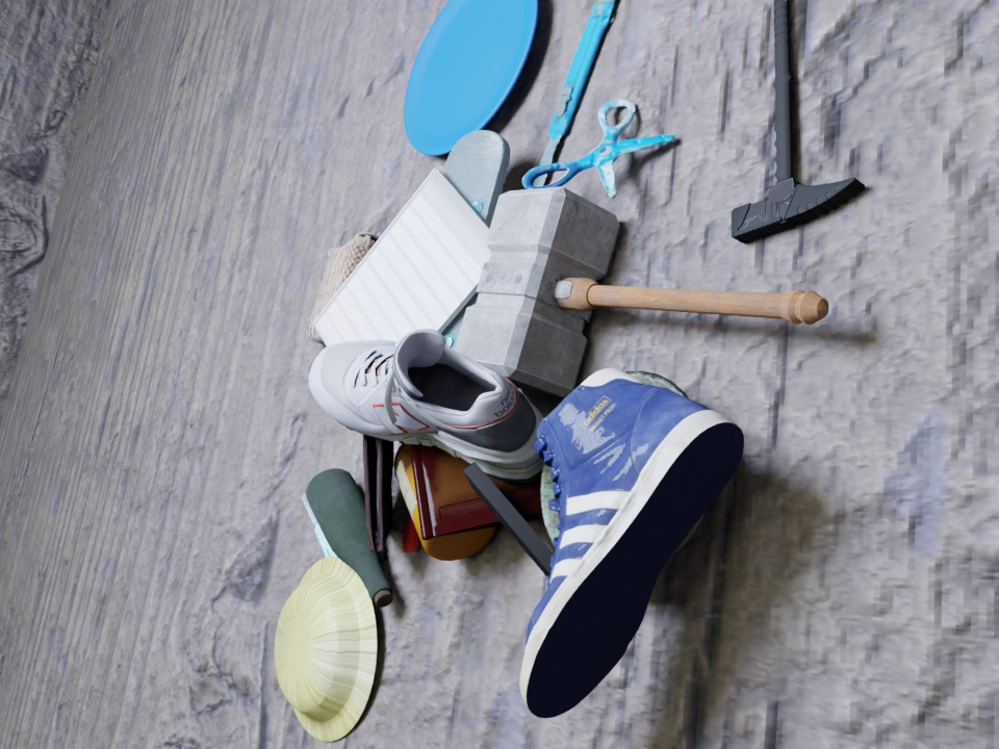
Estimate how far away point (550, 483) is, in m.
0.692
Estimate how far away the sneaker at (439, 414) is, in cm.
79.2
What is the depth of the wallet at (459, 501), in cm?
81.2
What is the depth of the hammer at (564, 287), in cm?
72.6
